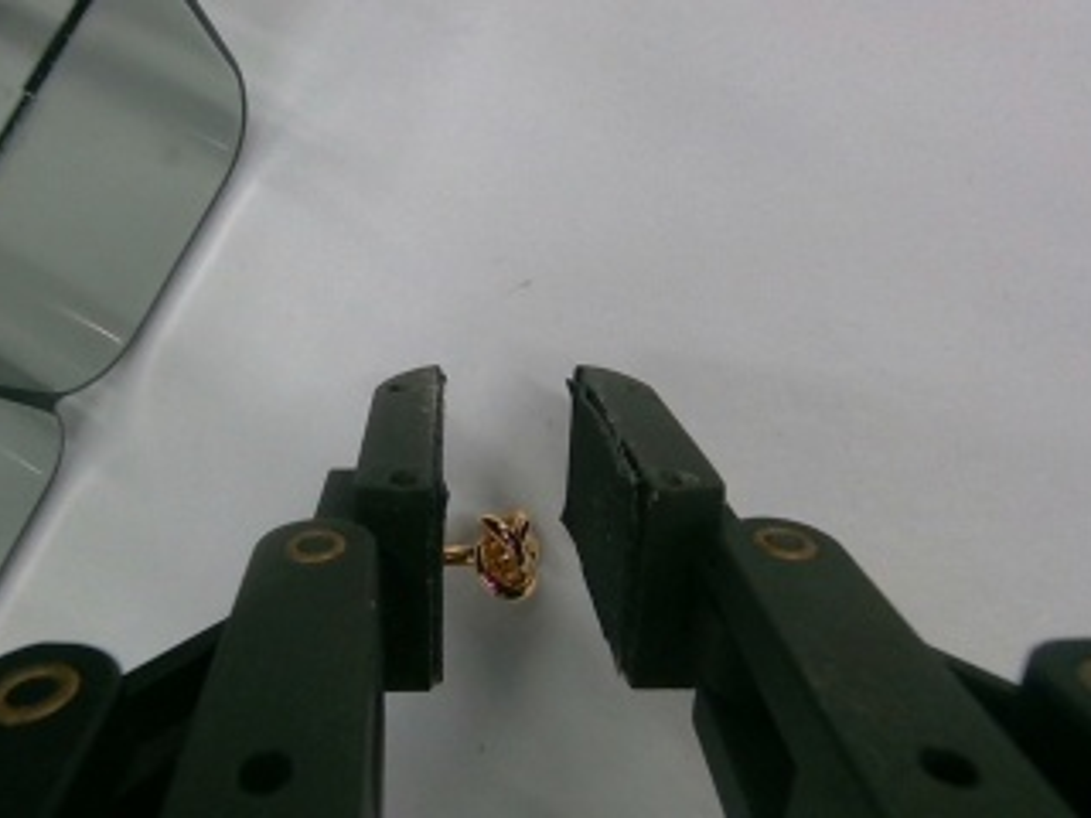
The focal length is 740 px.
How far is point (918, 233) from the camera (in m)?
0.12
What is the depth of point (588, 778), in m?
0.11
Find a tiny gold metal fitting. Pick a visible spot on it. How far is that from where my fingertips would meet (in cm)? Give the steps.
Where the fingertips would meet: at (524, 451), depth: about 11.2 cm
Tiny gold metal fitting: at (506, 553), depth: about 11.2 cm
Forward = object depth - fingertip depth = 11.2 - 11.2 = 0.0 cm
Right of the fingertips: about -0.3 cm
Down from the fingertips: about 1.6 cm
Distance = sqrt(forward^2 + right^2 + down^2) = sqrt(0.0^2 + (-0.3)^2 + 1.6^2) = 1.6 cm
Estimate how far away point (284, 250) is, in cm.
12.7
